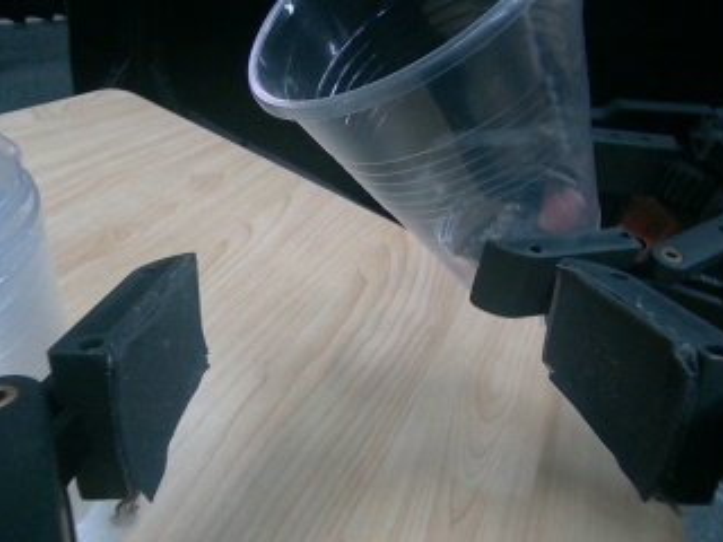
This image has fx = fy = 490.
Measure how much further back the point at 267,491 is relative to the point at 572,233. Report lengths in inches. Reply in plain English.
Looks like 4.2 inches.

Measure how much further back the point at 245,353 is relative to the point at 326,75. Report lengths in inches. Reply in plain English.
Looks like 6.9 inches.

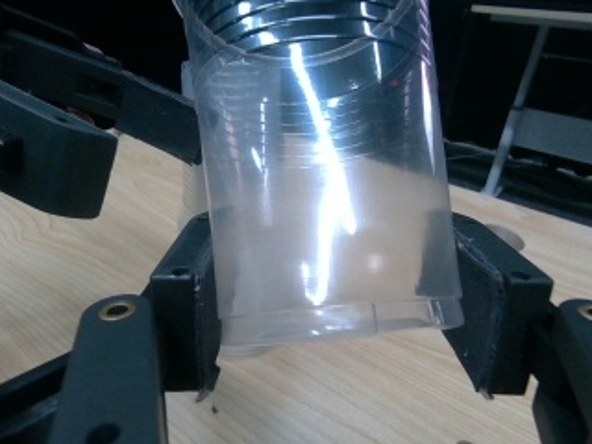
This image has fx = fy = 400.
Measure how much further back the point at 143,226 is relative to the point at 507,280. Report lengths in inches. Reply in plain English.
Looks like 13.0 inches.

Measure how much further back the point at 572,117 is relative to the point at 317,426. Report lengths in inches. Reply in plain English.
Looks like 47.0 inches.

